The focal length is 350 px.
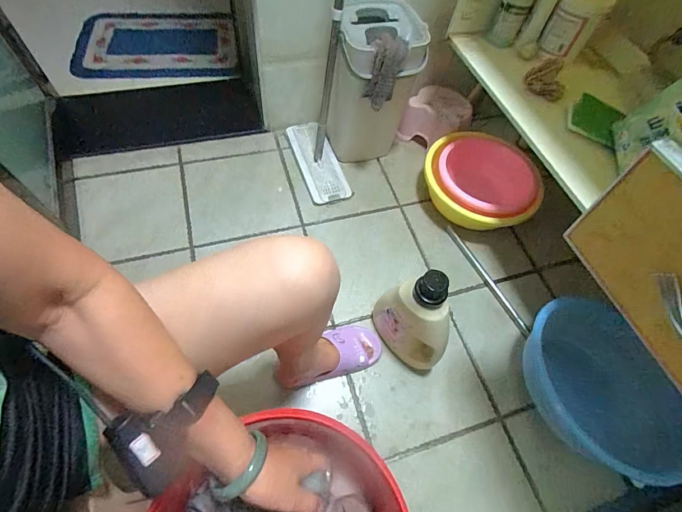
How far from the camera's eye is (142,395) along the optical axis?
31.7 cm

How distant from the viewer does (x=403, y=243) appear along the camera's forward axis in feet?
3.330

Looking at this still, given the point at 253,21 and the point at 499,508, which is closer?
the point at 499,508

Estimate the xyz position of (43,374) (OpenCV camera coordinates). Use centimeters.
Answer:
(-29.6, 11.7, 35.2)

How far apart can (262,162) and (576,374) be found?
3.230ft

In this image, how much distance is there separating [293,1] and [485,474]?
1.357 meters

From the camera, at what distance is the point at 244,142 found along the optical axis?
1.139 m

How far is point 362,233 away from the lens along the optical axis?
3.380 feet

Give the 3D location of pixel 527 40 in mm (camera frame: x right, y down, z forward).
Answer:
(448, -521, 846)

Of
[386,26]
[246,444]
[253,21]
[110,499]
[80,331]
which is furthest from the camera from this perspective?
[253,21]

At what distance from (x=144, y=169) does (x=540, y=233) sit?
3.897ft

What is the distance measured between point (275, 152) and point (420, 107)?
479mm

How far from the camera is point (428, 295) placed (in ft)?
2.077

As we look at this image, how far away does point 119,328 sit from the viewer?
30.8cm

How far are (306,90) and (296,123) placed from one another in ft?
0.379

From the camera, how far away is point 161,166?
102.7 cm

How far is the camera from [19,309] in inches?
10.71

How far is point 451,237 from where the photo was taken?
1026 millimetres

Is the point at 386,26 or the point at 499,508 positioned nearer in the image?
the point at 499,508

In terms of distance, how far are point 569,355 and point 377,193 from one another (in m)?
0.638

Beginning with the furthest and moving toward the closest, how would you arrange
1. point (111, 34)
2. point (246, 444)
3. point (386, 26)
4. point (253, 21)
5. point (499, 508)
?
point (111, 34) → point (253, 21) → point (386, 26) → point (499, 508) → point (246, 444)

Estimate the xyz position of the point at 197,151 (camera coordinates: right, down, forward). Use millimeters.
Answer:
(-446, -325, 1085)
